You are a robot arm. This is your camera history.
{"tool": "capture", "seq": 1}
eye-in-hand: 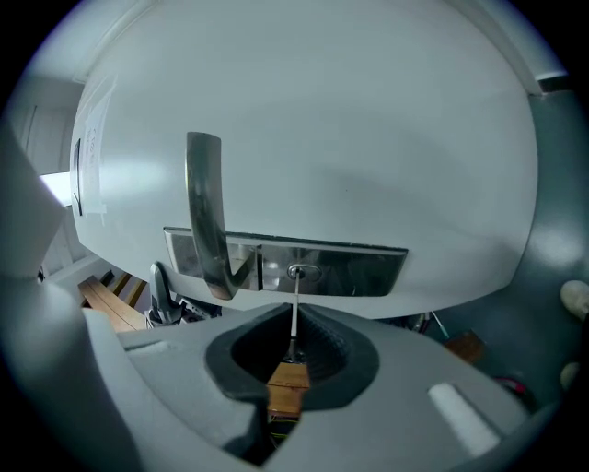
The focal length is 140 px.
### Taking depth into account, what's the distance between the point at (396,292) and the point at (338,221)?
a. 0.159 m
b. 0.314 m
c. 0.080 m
a.

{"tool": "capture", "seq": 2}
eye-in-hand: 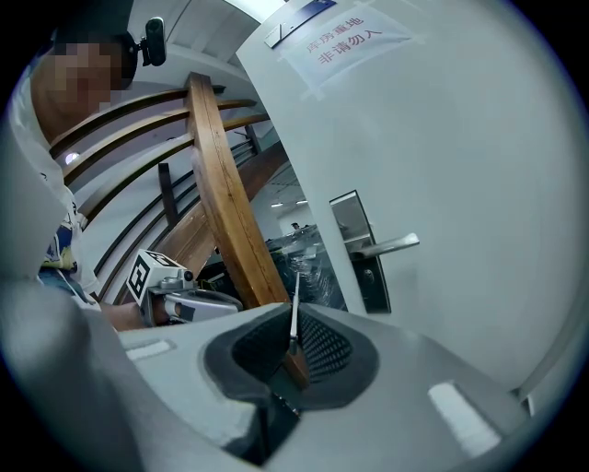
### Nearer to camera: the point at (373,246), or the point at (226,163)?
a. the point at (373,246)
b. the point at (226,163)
a.

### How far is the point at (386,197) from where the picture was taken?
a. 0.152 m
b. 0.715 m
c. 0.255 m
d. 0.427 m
c.

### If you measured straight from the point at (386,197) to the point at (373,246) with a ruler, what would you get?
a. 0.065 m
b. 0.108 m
b.

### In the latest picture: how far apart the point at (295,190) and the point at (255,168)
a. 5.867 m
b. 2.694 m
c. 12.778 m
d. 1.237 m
b.

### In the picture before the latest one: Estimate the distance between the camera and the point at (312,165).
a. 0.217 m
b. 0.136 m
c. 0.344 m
b.

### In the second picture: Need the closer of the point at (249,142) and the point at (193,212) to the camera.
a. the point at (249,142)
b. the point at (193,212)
b.

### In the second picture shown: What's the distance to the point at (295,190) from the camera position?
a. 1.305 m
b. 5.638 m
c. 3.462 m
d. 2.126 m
c.

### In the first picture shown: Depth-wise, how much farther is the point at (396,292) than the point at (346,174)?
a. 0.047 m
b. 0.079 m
a.

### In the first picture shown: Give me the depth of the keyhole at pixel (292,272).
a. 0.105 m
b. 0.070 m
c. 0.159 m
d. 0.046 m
c.

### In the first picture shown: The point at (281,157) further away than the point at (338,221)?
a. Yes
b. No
b.

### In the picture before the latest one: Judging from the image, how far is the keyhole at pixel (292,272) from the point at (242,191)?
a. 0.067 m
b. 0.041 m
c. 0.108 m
c.

